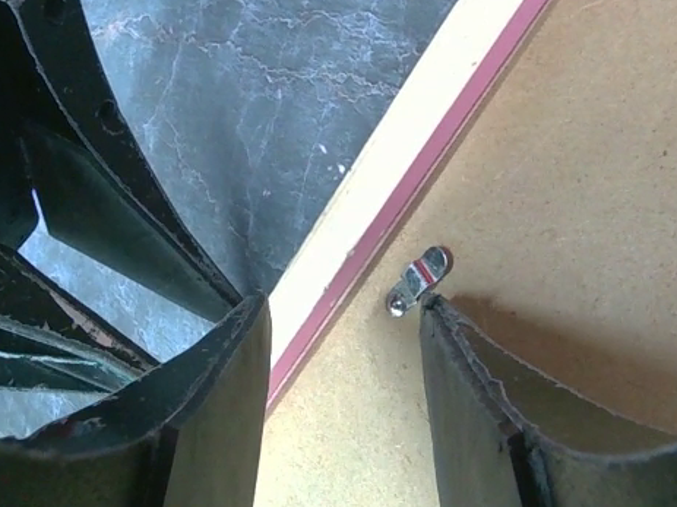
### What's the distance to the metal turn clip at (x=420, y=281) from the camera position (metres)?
0.156

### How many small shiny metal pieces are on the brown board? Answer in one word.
One

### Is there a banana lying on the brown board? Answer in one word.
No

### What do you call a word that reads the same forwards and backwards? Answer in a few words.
A palindrome

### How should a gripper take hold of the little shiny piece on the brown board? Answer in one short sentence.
Pinch it gently by its sides with the fingertips, without scraping the board.

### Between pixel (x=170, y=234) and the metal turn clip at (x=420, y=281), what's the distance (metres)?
0.075

